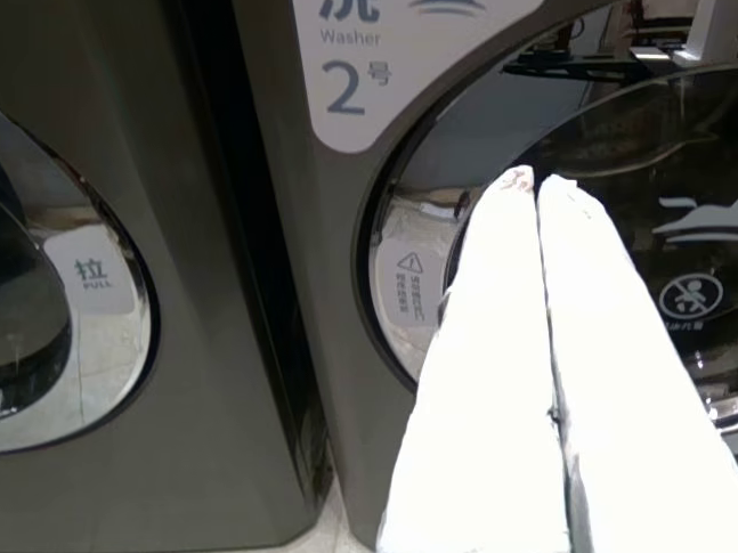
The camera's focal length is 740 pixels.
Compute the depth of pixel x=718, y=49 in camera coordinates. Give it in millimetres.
442mm.
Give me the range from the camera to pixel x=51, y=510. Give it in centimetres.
The camera is 100.3cm from pixel x=51, y=510.
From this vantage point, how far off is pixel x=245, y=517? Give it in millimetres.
The depth is 1005mm.
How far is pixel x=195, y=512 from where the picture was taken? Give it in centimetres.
99.8cm from the camera.
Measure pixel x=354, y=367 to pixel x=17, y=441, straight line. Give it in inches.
The distance is about 15.3in.
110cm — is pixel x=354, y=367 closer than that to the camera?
Yes.
